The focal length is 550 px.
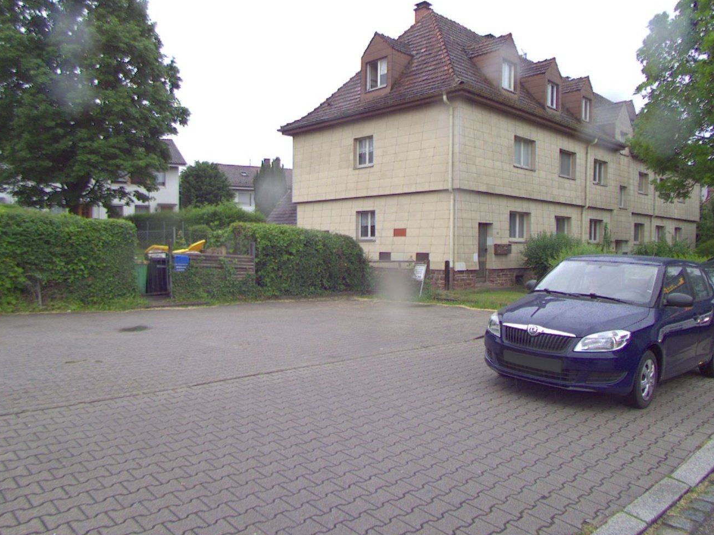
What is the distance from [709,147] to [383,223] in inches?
386

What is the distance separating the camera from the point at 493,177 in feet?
61.8

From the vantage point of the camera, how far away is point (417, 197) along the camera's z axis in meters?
18.8

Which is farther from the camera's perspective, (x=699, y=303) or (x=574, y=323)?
(x=699, y=303)

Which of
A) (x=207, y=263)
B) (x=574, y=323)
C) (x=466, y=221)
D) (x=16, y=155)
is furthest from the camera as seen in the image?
(x=16, y=155)

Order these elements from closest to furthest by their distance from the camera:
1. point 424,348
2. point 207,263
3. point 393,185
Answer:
point 424,348, point 207,263, point 393,185

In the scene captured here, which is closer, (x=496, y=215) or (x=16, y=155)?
(x=496, y=215)

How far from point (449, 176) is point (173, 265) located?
29.8 ft

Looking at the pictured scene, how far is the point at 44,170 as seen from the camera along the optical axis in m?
29.0

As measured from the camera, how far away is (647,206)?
30.3 metres

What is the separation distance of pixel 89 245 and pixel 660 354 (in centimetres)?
1108

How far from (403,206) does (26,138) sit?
58.1 feet

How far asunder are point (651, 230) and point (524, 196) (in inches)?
572

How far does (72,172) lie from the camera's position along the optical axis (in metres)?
25.1

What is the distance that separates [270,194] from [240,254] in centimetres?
2237

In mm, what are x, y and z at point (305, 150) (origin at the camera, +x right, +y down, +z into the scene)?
(-2153, -4664, 22487)

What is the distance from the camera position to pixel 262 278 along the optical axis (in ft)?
52.1

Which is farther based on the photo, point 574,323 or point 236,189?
point 236,189

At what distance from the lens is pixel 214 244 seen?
16004 millimetres

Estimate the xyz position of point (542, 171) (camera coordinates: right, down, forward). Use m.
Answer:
(7.06, -3.54, 21.41)

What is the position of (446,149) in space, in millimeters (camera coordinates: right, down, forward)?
(2849, -3655, 17754)

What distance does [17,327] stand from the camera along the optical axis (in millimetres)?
8855

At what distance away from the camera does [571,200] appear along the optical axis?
23.4 metres
